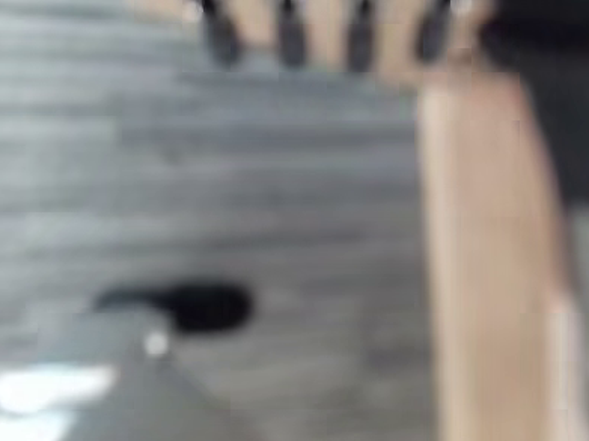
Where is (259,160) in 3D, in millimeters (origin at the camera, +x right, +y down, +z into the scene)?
(-41, -73, 577)

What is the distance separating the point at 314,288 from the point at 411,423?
22.5cm

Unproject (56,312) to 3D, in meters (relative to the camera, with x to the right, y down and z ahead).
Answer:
(-0.250, 0.098, 0.528)

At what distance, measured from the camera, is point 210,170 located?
1.851 ft

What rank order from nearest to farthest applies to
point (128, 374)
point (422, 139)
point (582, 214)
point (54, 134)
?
point (582, 214), point (128, 374), point (54, 134), point (422, 139)

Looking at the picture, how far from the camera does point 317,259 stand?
0.58 meters

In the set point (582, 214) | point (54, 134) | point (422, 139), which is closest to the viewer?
point (582, 214)

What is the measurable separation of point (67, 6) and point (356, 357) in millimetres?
530

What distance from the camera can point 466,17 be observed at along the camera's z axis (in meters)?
0.16

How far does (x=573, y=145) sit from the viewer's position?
2.79 inches

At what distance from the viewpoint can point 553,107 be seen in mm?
69

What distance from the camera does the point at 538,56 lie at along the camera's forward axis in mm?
66

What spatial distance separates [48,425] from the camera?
11.11 inches

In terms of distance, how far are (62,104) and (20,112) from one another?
43 mm

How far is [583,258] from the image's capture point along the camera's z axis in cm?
8.5

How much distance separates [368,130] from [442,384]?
13.72 inches

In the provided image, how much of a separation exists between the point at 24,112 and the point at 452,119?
0.49 meters

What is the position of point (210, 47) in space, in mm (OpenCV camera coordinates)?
(-27, -56, 154)

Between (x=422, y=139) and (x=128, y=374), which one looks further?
(x=422, y=139)

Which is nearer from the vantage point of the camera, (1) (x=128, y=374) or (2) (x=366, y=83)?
(1) (x=128, y=374)

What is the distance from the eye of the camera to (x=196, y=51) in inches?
22.49

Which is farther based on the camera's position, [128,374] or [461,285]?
[461,285]

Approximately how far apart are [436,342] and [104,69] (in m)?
0.53
